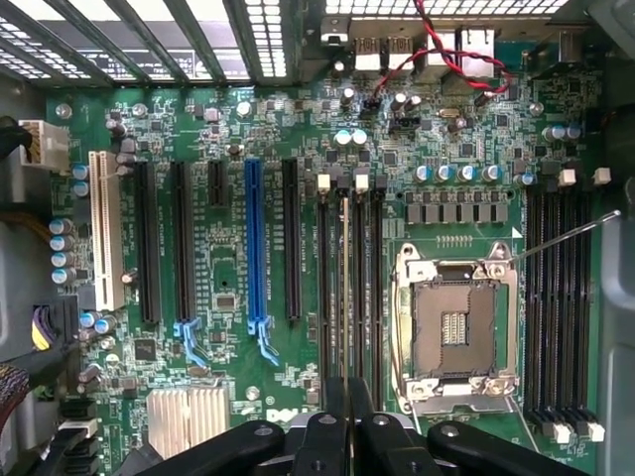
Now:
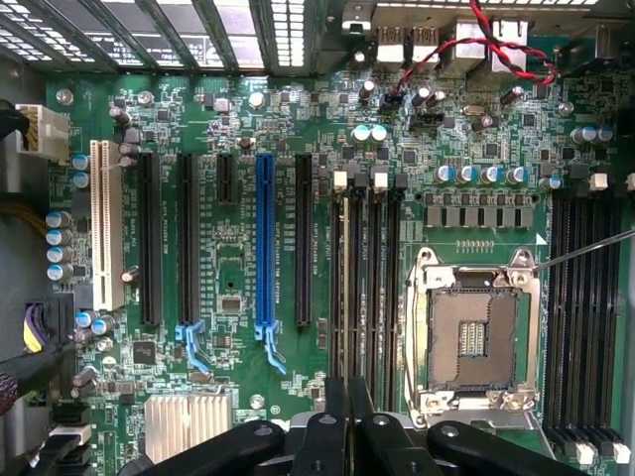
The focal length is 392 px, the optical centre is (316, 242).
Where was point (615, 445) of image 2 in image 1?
[590, 425]
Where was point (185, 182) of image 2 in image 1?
[178, 189]
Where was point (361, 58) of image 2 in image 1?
[341, 67]
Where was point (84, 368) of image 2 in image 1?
[89, 365]
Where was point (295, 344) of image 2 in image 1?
[286, 338]
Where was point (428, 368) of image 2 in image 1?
[413, 357]
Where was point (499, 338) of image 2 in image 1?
[480, 327]
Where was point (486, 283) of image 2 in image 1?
[466, 275]
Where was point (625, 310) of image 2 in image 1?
[598, 298]
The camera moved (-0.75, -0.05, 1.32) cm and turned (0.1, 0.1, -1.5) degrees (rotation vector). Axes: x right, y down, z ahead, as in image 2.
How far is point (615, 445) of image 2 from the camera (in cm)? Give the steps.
In image 1: (590, 425)
Lens distortion: small
Without the rotation = (590, 425) rotated by (-0.1, -0.1, 1.5) degrees = (584, 433)
Disparity in x = 584 - 615 = -31 px
Pixels from centre = 584 - 316 = 268 px
Depth = (focal length * move right - pixels from centre * move ahead) / disparity = (392 * (-0.75) - 268 * 1.32) / (-31) = (-294 - 353.76) / (-31) = -647.76 / (-31) = 20.9 cm
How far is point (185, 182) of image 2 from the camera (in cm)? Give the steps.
In image 1: (178, 189)
Lens distortion: small
Without the rotation = (178, 189) rotated by (-0.1, -0.1, 1.5) degrees = (179, 186)
Disparity in x = 179 - 185 = -6 px, too small to triangulate
Depth by eye ≈ 20.6 cm
